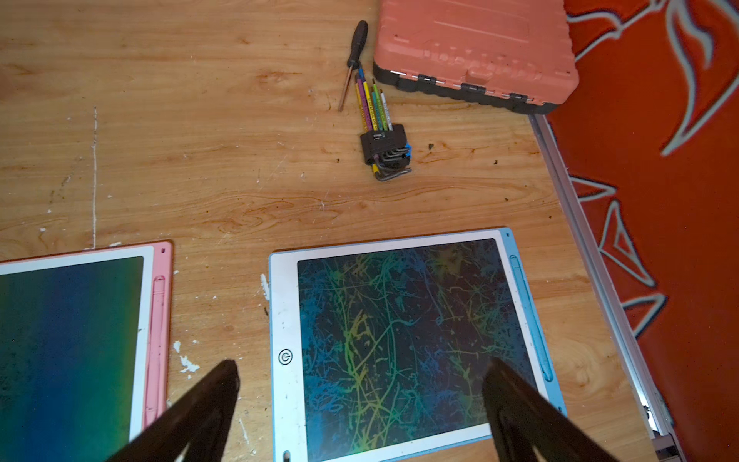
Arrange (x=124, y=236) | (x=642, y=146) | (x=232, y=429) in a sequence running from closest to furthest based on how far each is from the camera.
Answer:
(x=232, y=429) < (x=124, y=236) < (x=642, y=146)

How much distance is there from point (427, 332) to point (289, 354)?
139 mm

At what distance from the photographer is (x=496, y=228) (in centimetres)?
31.3

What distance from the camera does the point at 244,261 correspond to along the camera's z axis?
0.277 meters

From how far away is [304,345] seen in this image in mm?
253

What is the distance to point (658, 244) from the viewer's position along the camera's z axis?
31.3cm

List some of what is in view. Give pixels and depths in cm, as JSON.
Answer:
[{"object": "metal rail", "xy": [592, 260], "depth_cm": 33.7}, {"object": "blue stylus", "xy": [529, 309], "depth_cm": 28.7}, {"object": "orange tool case", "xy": [475, 48], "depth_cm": 32.3}, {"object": "screwdriver", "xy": [351, 61], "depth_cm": 35.3}]

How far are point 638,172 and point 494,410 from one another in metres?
0.403

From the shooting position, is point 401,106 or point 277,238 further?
point 401,106

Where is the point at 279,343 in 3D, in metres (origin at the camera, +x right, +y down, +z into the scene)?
(-0.082, 0.105, 0.251)

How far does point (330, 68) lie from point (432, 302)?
1.045ft

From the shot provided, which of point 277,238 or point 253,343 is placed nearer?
point 253,343

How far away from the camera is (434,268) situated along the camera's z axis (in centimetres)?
29.1

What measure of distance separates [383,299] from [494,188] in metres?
0.198

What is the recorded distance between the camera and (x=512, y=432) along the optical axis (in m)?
0.081

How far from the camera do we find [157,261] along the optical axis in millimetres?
265

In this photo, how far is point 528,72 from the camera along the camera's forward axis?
0.324 meters

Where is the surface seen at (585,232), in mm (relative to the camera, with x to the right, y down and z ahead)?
(324, 7, 378)
